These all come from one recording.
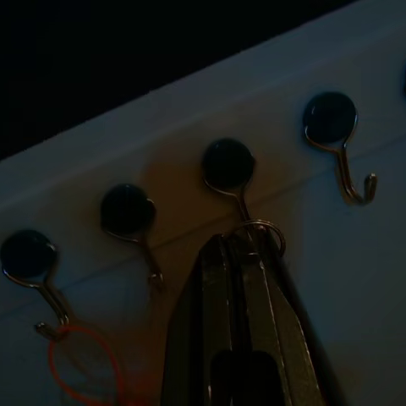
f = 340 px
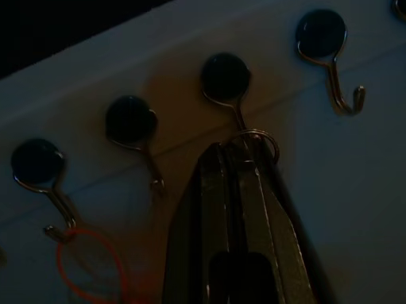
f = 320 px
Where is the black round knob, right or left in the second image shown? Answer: left
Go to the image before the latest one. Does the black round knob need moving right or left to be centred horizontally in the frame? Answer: right
